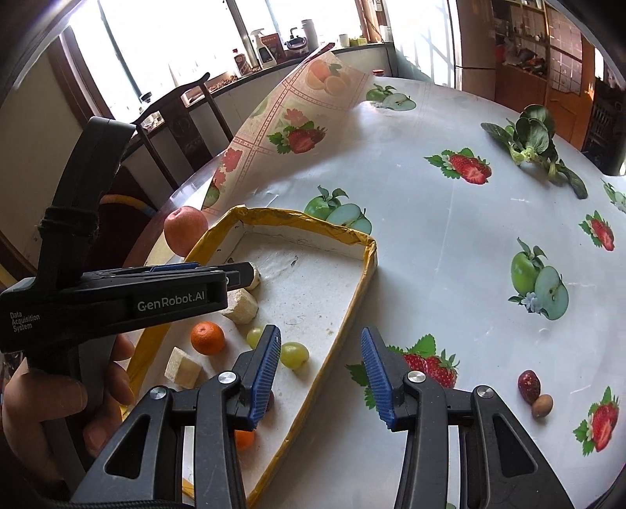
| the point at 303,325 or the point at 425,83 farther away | the point at 425,83 |
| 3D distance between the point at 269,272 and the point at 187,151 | 104.7 centimetres |
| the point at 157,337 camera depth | 22.0 centimetres |
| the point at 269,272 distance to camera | 26.8 centimetres |
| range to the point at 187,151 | 93.1 centimetres |
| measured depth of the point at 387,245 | 24.6 centimetres |
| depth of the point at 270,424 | 17.6 centimetres |
